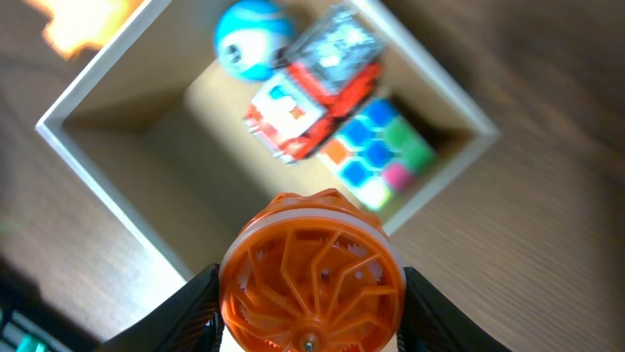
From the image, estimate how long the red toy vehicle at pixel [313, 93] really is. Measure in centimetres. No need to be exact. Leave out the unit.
10
